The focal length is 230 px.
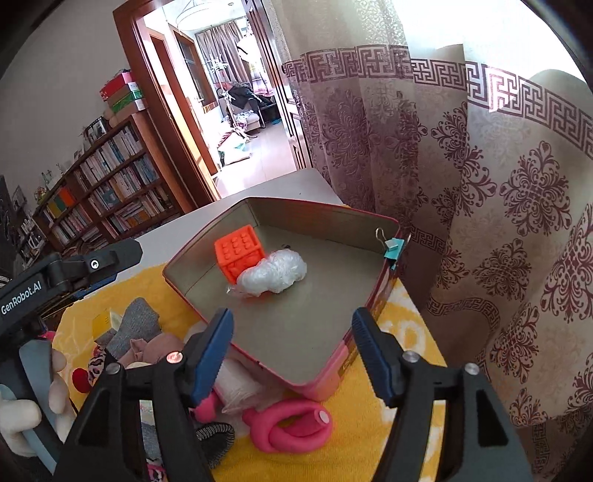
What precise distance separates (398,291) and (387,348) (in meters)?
0.152

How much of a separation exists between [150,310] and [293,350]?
0.186 metres

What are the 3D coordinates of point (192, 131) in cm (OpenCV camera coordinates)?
(-115.9, -140.8, 216.6)

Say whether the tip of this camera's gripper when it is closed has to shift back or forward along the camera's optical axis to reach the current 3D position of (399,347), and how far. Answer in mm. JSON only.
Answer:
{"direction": "back", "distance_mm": 50}

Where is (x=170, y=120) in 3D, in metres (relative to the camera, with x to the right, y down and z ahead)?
(-0.848, -0.921, 1.210)

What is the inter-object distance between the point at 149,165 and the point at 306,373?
1.625 meters

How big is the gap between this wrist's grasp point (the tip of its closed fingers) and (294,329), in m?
0.097

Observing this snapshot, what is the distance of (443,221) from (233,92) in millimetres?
4505

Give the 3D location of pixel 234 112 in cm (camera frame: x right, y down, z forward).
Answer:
(-111.2, -268.2, 362.6)

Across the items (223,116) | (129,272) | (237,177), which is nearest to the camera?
(129,272)

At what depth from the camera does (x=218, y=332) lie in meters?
0.095

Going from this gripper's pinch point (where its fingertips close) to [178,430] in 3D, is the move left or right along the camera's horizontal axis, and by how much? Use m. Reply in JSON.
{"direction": "left", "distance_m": 0.032}

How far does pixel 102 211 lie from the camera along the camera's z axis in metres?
1.352

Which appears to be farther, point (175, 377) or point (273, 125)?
point (273, 125)

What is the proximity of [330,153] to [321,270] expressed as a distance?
0.195m

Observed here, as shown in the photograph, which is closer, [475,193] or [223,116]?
[475,193]

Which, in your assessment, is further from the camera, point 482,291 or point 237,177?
point 237,177

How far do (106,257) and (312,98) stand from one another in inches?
13.03

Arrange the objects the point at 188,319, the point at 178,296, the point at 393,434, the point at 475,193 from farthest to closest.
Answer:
the point at 178,296 > the point at 188,319 > the point at 475,193 > the point at 393,434

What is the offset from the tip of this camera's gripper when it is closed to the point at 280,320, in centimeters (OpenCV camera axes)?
(-1.4, 3.4, 10.0)

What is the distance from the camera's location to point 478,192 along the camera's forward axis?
0.194 meters

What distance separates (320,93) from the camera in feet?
0.870

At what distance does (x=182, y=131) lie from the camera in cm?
135.4

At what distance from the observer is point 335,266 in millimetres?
263

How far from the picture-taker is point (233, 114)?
3.357 m

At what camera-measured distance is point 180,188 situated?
1491 mm

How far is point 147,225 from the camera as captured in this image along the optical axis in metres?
1.528
